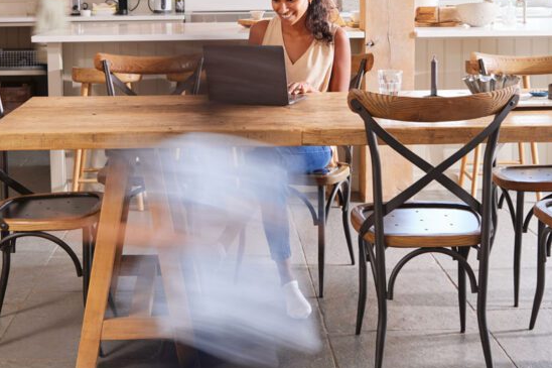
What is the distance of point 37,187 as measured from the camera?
647cm

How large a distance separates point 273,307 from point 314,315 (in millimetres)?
166

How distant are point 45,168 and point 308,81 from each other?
3280 millimetres

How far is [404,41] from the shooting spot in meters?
5.56

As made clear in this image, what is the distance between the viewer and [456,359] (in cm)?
340

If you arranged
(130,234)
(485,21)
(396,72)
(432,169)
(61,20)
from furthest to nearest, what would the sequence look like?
1. (61,20)
2. (485,21)
3. (130,234)
4. (396,72)
5. (432,169)

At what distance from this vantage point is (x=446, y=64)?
616 centimetres

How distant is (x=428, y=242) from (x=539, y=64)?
1.77m

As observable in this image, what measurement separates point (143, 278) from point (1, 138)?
73cm

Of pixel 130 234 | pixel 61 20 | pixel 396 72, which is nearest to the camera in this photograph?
pixel 396 72

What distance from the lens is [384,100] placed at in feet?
9.75

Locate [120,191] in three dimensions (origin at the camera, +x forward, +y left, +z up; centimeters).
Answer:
(333, 48, -2)

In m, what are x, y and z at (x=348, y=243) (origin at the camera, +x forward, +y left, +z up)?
(4.55, -0.31, -0.25)

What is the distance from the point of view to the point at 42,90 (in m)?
9.25

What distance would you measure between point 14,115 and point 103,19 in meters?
5.43

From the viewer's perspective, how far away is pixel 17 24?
8879mm

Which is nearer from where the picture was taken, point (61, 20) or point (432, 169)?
point (432, 169)

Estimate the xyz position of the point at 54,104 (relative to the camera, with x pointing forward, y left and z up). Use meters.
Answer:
(3.87, 0.79, 0.28)

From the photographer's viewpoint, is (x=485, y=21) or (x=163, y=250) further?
(x=485, y=21)

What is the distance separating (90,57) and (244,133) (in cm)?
316

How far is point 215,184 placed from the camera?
3.87 metres

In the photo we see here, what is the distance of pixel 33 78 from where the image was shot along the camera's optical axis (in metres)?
9.20

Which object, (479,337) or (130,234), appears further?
(130,234)
